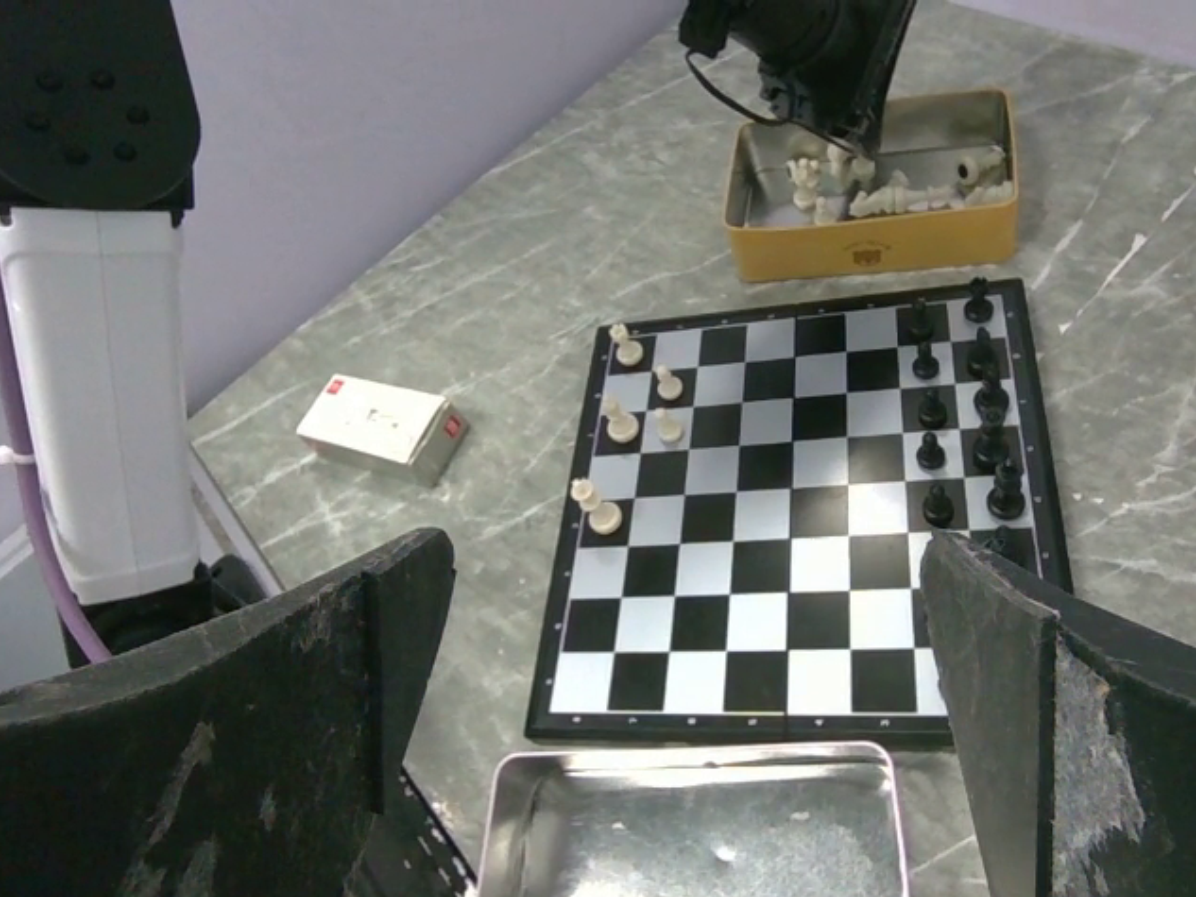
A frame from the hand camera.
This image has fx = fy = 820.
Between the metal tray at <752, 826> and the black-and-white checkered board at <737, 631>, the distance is 0.095 m.
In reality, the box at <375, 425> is 0.060 m wide.
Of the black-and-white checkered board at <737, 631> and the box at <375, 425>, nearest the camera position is the black-and-white checkered board.
